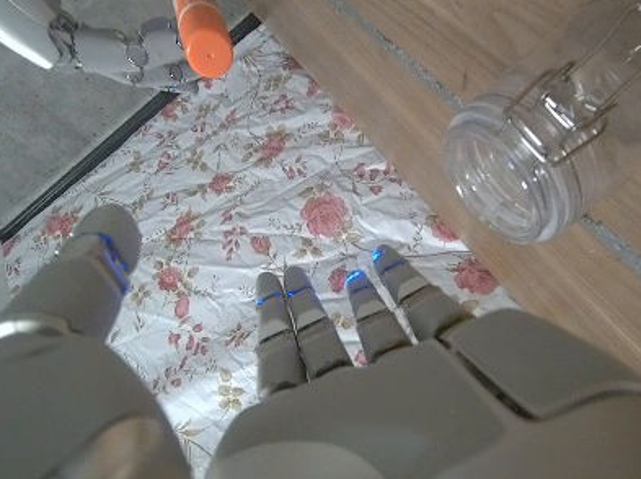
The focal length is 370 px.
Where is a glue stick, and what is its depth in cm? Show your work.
Pixel: (198, 26)
Edges: (178, 32), (222, 19)
Span in pixels = √((222 - 178)² + (32 - 19)²) = 46 px
Real span ≈ 2.4 cm
Distance = focal length · real span / span in pixels = 370 · 2.4 / 46 = 19.3 cm
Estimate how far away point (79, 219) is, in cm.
86.2
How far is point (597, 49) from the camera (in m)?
0.146
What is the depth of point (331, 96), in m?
0.696
